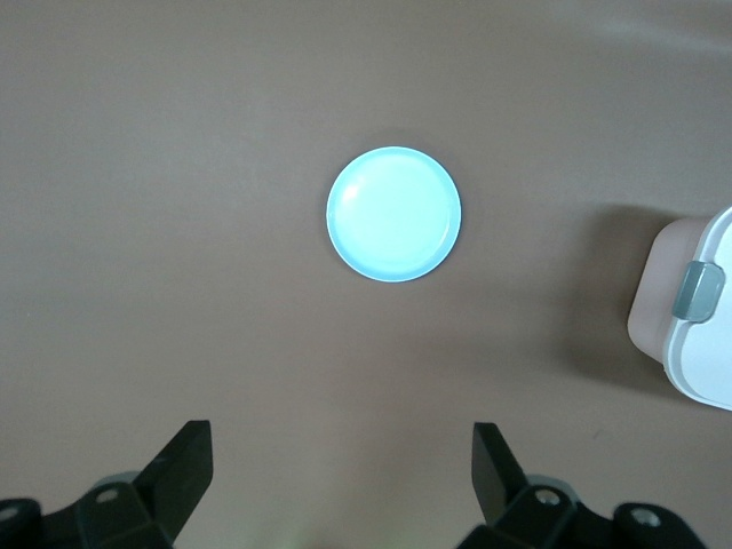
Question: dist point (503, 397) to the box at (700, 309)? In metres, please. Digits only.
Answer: 0.281

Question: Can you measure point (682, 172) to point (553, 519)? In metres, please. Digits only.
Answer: 0.670

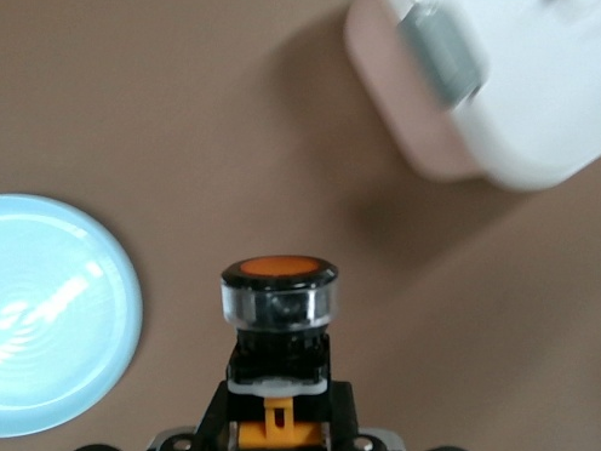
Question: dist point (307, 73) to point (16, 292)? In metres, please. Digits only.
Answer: 0.310

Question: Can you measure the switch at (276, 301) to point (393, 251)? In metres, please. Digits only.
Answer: 0.348

